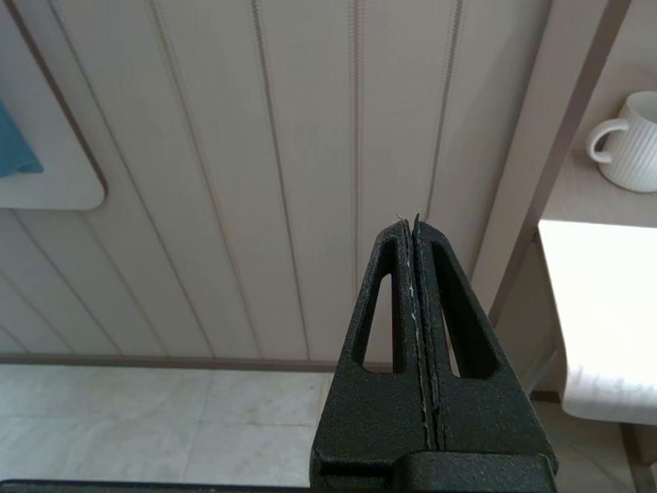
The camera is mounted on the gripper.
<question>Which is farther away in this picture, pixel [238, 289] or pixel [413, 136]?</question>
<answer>It would be pixel [238, 289].</answer>
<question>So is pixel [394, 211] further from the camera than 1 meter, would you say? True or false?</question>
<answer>False</answer>
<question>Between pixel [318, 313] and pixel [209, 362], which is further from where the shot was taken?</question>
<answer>Pixel [209, 362] is the farther one.</answer>
